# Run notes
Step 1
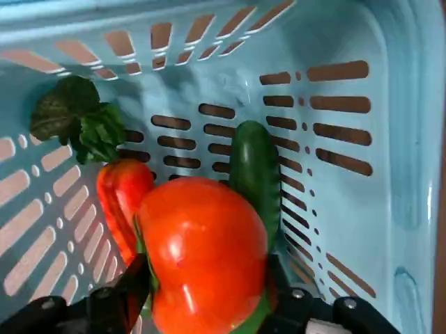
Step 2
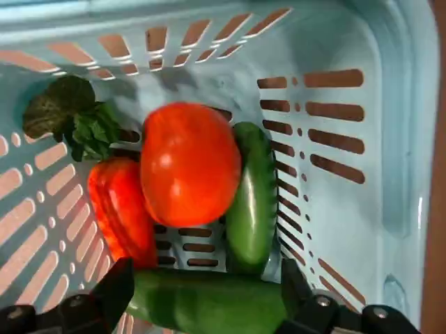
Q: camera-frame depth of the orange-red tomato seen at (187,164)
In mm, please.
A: 166 millimetres, roughly.
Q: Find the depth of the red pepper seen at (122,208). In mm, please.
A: Close to 196 millimetres.
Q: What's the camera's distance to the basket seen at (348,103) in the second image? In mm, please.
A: Around 134 millimetres.
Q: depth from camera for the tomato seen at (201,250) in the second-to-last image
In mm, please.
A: Looks like 121 millimetres.
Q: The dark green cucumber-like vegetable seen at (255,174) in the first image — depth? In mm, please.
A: 218 millimetres.
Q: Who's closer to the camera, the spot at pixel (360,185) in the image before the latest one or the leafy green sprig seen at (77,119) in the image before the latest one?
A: the spot at pixel (360,185) in the image before the latest one
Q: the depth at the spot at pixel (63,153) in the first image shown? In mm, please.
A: The spot at pixel (63,153) in the first image shown sits about 185 millimetres away.
